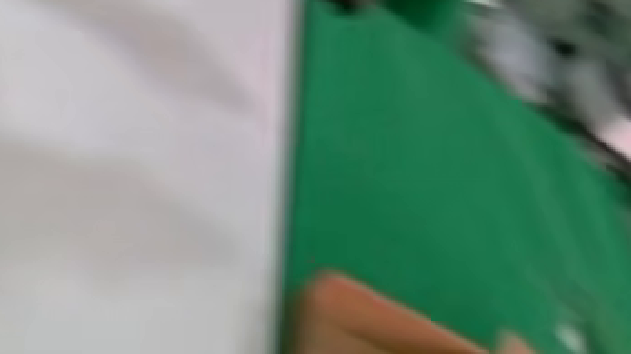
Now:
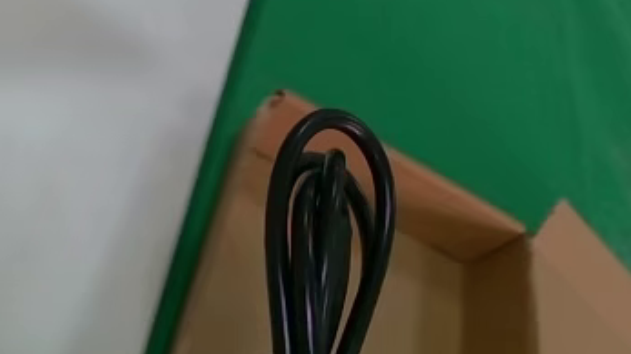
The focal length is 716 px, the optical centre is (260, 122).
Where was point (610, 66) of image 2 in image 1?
[525, 209]
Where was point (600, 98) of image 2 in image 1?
[522, 237]
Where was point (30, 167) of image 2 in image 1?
[175, 338]
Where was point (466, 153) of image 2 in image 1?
[437, 293]
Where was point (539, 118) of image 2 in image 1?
[482, 259]
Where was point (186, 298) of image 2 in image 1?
out of view
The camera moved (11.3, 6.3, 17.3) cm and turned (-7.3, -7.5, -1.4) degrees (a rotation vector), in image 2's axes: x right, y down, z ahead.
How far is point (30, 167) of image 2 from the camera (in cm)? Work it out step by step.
Match in image 1: (175, 338)
Lens distortion: small
With the camera's turn undone = (175, 338) rotated by (7.3, 7.5, 1.4) degrees = (266, 239)
Shift in x = 266 - 30 = 236 px
Pixels from centre = 266 - 260 = 6 px
Depth = (focal length * move right - pixels from centre * move ahead) / shift = (716 * 11.3 - 6 * 17.3) / 236 = (8090.8 - 103.8) / 236 = 7987 / 236 = 33.8 cm
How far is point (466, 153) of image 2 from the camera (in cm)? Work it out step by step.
Match in image 1: (437, 293)
Lens distortion: small
With the camera's turn undone = (437, 293) rotated by (7.3, 7.5, 1.4) degrees = (532, 209)
Shift in x = 532 - 466 = 66 px
Pixels from centre = 532 - 260 = 272 px
Depth = (focal length * move right - pixels from centre * move ahead) / shift = (716 * 11.3 - 272 * 17.3) / 66 = (8090.8 - 4705.6) / 66 = 3385.2 / 66 = 51.3 cm
